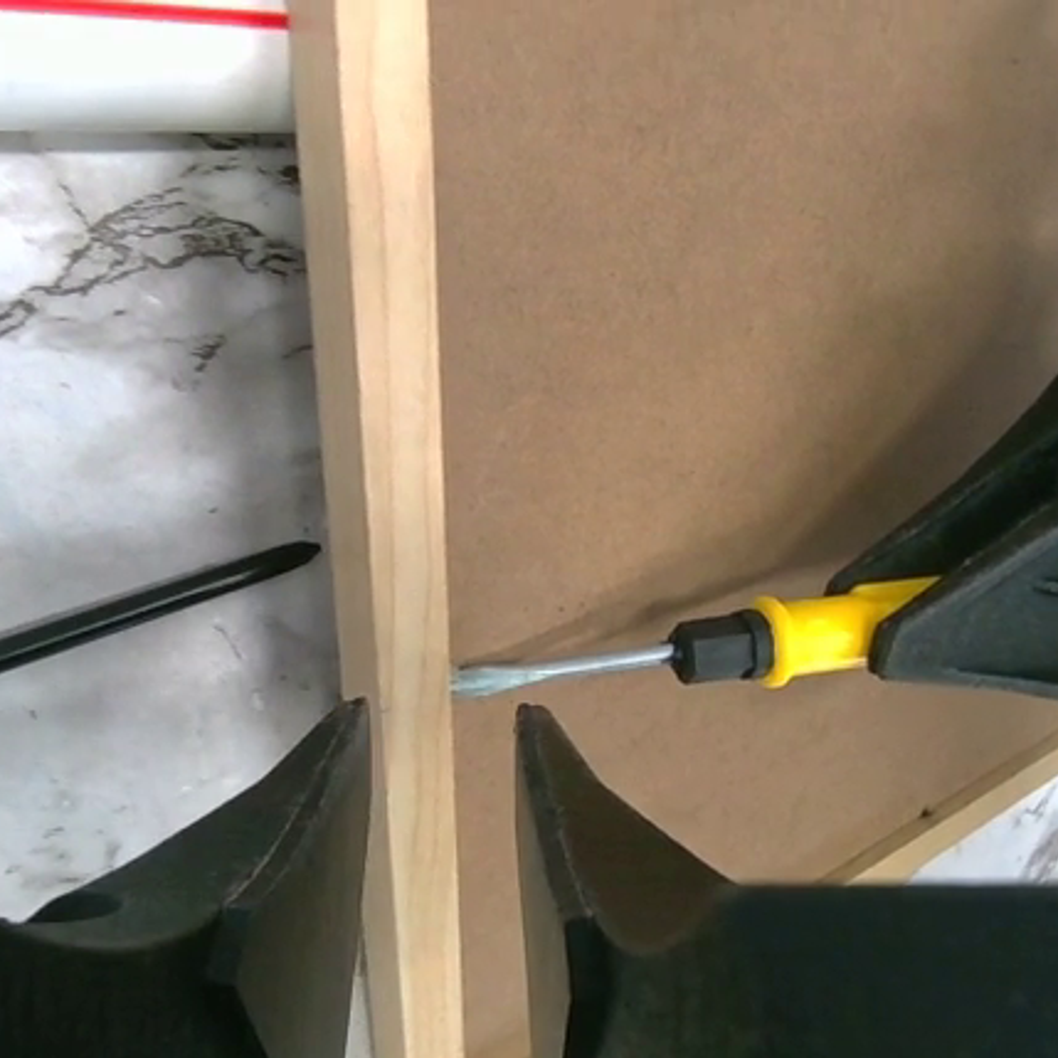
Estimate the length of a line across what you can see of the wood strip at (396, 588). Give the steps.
True span ~ 1.9 cm
Opposite edges: (336, 591), (444, 587)
Span in the image = sqrt((444 - 336)**2 + (591 - 587)**2) = 108 px
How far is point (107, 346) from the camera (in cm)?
16.2
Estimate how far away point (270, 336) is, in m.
0.178
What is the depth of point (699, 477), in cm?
21.3
